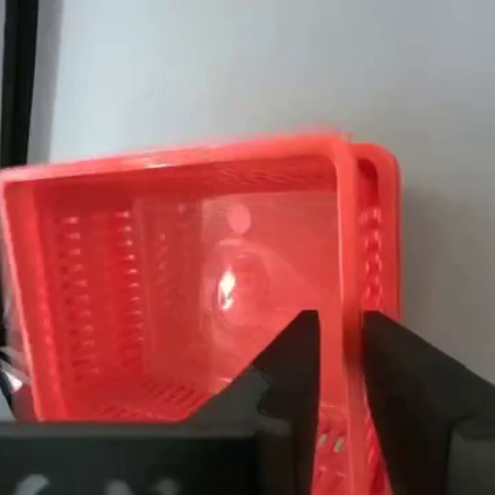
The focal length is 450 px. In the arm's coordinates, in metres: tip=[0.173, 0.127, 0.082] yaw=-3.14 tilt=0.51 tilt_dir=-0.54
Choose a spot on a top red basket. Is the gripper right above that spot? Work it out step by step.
Top red basket: pixel (187, 277)
Spot straight below the gripper: (389, 295)
Gap right in the image: about -0.107 m
Gap up in the image: about -0.004 m
Image right, in the arm's axes = (cos(yaw), sin(yaw)) = (cos(-3.14), sin(-3.14)) = (-1.000, -0.002)
Image up, in the arm's axes = (-sin(yaw), cos(yaw)) = (0.002, -1.000)
Move = gap right * image right + gap up * image up = -0.107 * (-1.000, -0.002) + (-0.004) * (0.002, -1.000) = (0.107, 0.004) m
New position = tip + move = (0.173, 0.127) + (0.107, 0.004) = (0.280, 0.131) m
Distance to move = sqrt(0.107^2 + 0.004^2) = 0.107 m
Lined up (within 0.02 m)? 0.107 >= 0.02, so no
